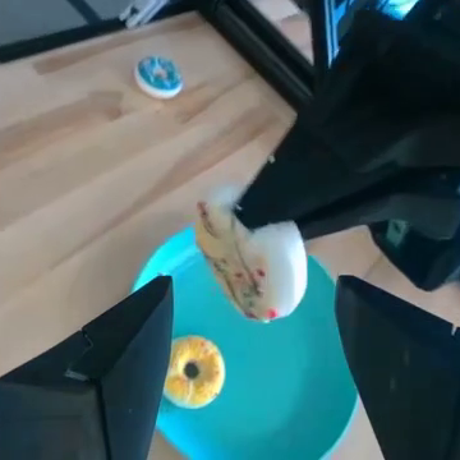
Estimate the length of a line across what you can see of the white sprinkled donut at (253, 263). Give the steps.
True size: about 4.7 cm
Edge pixels: (221, 189), (290, 311)
Size in pixels = sqrt((290 - 221)^2 + (311 - 189)^2) = 140 px
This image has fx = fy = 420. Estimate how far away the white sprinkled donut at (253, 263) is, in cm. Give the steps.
Depth = focal length * true size / size in pixels = 420 * 4.7 / 140 = 14.1 cm
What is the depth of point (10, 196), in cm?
31.8
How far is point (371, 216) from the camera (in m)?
0.148
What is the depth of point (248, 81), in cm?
50.7
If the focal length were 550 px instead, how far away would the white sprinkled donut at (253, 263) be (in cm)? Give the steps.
Depth = focal length * true size / size in pixels = 550 * 4.7 / 140 = 18.5 cm
